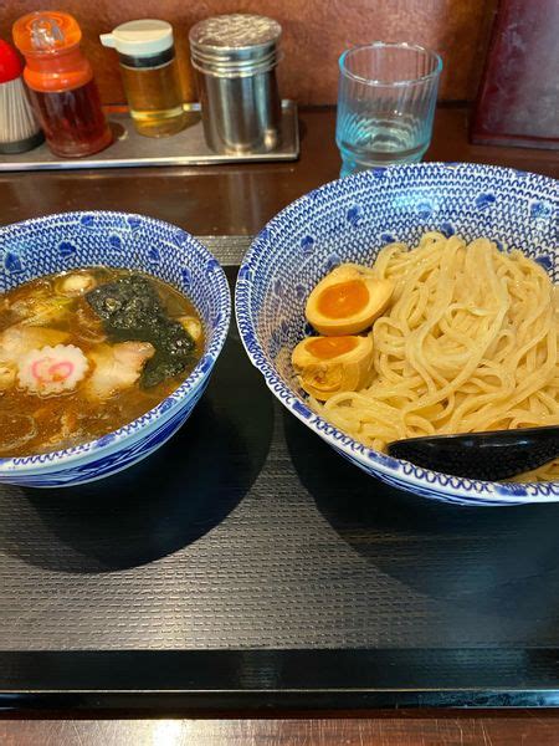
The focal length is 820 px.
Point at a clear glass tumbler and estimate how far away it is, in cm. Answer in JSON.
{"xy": [385, 105], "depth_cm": 59.9}
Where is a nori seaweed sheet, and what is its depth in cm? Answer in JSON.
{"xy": [143, 325], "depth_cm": 46.0}
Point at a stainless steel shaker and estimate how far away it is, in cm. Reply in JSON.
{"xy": [237, 81], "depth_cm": 59.3}
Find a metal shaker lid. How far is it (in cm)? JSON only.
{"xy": [235, 45], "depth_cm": 57.6}
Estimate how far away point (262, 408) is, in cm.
46.4
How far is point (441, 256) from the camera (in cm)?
49.7
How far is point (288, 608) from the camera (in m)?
0.398
